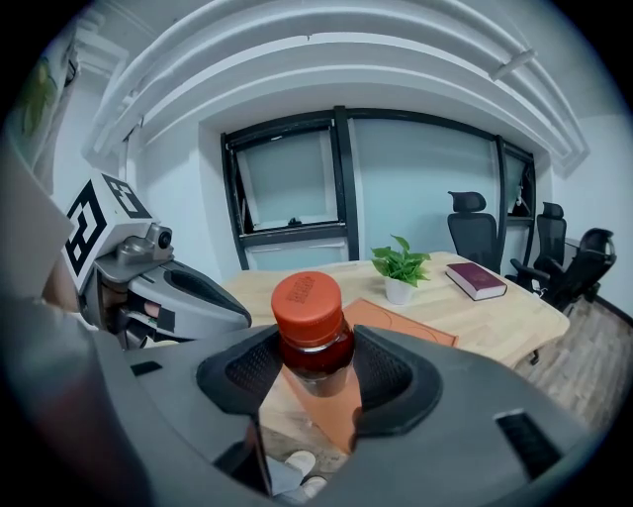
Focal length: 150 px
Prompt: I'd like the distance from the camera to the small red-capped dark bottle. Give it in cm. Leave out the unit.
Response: 6.4

